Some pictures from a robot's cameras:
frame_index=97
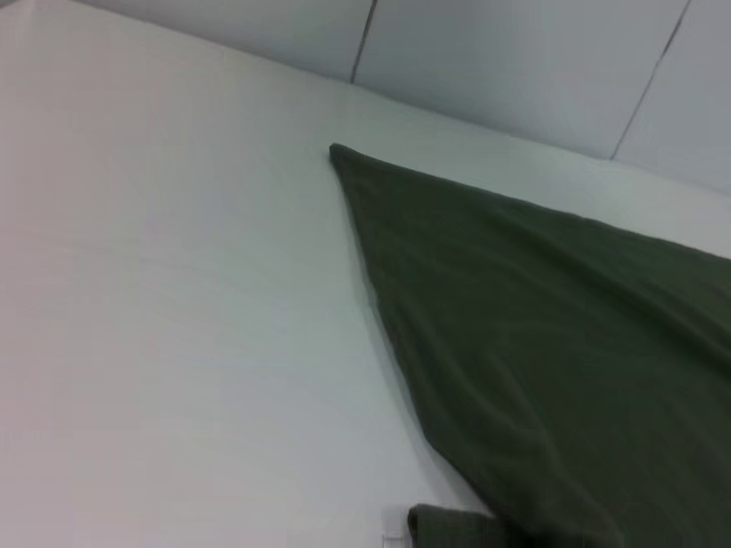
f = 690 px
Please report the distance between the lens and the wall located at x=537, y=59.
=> 92.8 centimeters.
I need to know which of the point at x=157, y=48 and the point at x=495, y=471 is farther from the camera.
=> The point at x=157, y=48.
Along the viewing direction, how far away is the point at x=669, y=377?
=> 41.8 centimeters.
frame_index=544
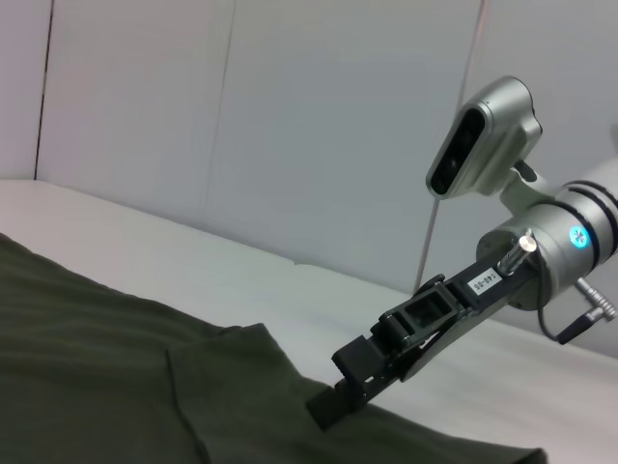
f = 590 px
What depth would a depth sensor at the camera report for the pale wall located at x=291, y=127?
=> 92.6 centimeters.
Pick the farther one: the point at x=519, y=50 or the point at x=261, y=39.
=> The point at x=261, y=39.
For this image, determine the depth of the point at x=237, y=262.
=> 84.6 centimeters.
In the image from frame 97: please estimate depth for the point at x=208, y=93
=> 66.1 centimeters.
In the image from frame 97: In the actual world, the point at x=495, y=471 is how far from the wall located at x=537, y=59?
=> 76.9 centimeters.
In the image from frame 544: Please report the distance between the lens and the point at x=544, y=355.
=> 69.2 centimeters.
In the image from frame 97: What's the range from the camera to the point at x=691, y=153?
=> 102.8 centimeters.
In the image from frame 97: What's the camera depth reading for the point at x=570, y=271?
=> 53.1 centimeters.
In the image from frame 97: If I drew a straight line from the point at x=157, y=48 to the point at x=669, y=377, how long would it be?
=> 59.6 centimeters.
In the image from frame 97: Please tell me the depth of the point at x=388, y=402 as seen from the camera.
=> 30.6 centimeters.
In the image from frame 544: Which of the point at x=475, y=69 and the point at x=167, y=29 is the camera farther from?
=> The point at x=167, y=29.
